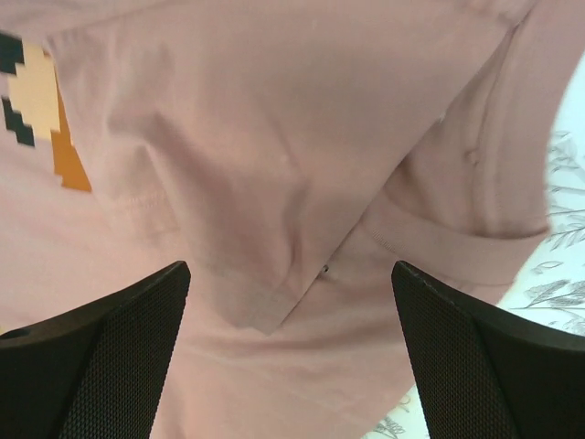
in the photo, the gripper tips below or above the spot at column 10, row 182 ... below
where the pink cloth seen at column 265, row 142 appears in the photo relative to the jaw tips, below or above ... above
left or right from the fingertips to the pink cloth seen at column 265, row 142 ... left
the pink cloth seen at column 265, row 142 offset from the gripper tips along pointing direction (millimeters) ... 72
